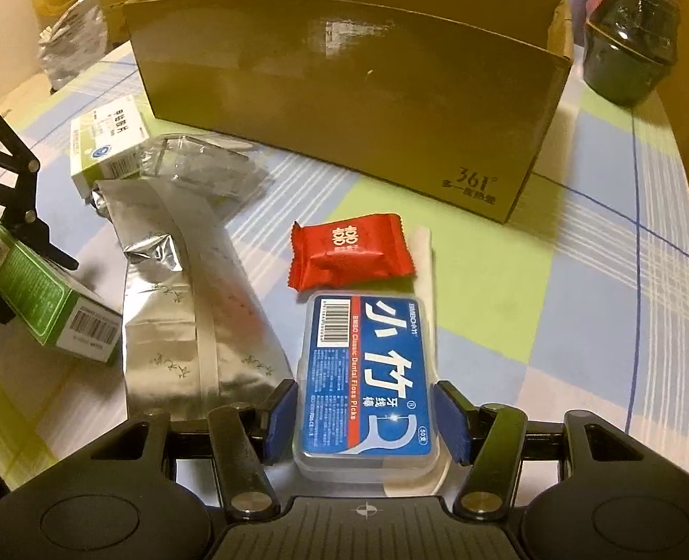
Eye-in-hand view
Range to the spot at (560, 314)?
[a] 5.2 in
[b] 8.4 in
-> b
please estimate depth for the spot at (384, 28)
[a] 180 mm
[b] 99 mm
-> a
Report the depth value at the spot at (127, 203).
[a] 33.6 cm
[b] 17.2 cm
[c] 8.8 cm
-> b
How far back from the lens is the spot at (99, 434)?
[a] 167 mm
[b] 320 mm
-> a
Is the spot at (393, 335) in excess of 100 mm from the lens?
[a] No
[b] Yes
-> b
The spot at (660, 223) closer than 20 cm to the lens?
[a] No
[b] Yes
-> a
